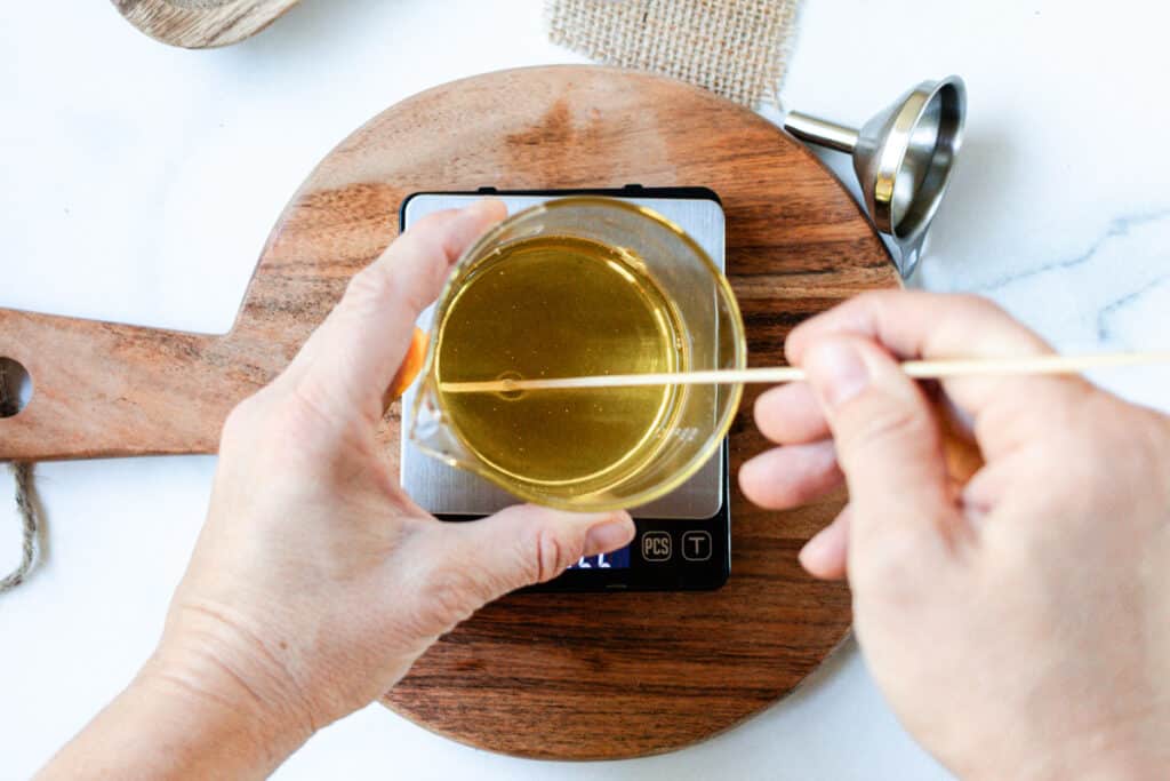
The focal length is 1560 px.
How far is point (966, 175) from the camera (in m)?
0.515
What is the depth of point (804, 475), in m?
0.412
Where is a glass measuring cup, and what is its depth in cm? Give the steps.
Position in the image: (578, 412)
Opposite edges: (445, 461), (714, 267)
Apparent size = sqrt((714 - 445)^2 + (461 - 267)^2) = 332 px
True size ≈ 8.9 cm
Distance = focal length * true size / apparent size = 1560 * 8.9 / 332 = 41.8 cm
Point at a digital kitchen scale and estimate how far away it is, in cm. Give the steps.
Position in the image: (663, 523)
Opposite edges: (536, 192), (638, 589)
Apparent size = sqrt((638 - 536)^2 + (589 - 192)^2) = 410 px
True size ≈ 12.2 cm
Distance = focal length * true size / apparent size = 1560 * 12.2 / 410 = 46.4 cm
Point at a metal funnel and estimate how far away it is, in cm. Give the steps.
Position in the image: (900, 158)
Opposite edges: (898, 271), (908, 90)
Apparent size = sqrt((908 - 898)^2 + (271 - 90)^2) = 181 px
True size ≈ 5.7 cm
Distance = focal length * true size / apparent size = 1560 * 5.7 / 181 = 49.1 cm
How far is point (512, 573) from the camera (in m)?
0.418
